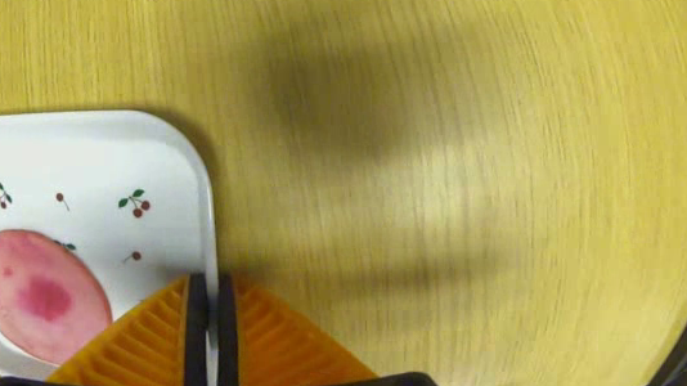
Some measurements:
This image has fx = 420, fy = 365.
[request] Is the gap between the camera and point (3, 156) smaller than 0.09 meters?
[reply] No.
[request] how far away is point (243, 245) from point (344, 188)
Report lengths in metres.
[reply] 0.043 meters.
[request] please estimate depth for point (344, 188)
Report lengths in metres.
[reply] 0.146 meters.
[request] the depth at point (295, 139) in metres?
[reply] 0.143 meters.
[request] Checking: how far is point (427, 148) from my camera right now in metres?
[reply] 0.142 meters.
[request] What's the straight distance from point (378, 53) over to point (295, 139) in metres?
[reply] 0.044 meters.
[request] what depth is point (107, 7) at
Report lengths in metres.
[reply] 0.133 meters.
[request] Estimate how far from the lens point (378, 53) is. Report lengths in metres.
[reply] 0.136 meters.
